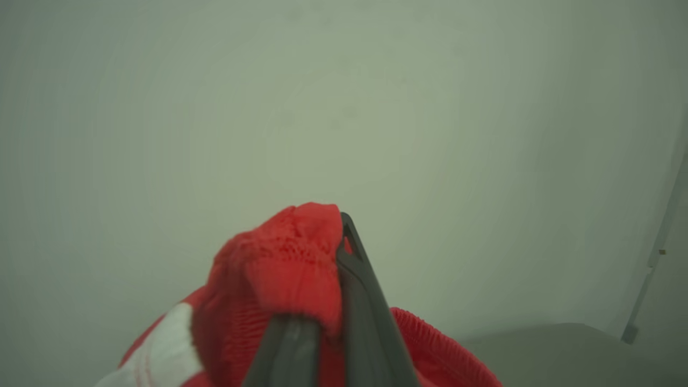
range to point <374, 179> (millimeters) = 445
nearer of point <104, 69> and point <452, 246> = point <104, 69>
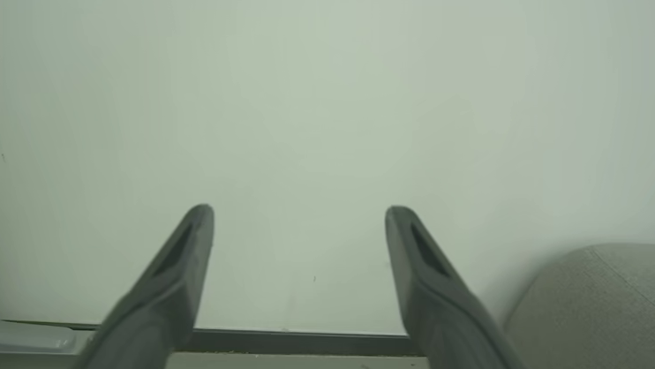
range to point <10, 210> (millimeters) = 526
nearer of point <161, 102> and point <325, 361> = point <161, 102>
